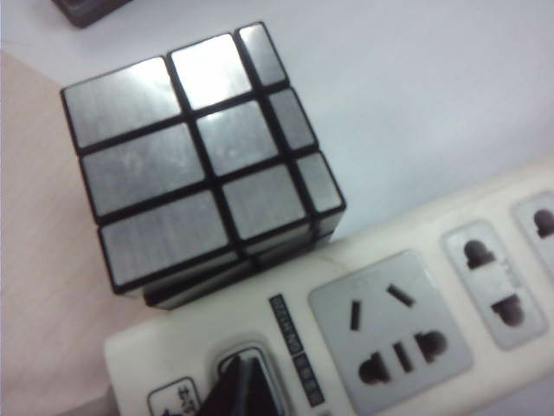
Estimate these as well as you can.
L/R offset to the power strip near 431,325 from the tips in centimetres? Answer in JSON. Count right as positive.
Answer:
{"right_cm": 4.9}
If we only count the gripper's forward direction, how far is the power strip near 431,325 from the fingertips in centimetres? Answer in JSON.
Answer:
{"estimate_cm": 1.3}
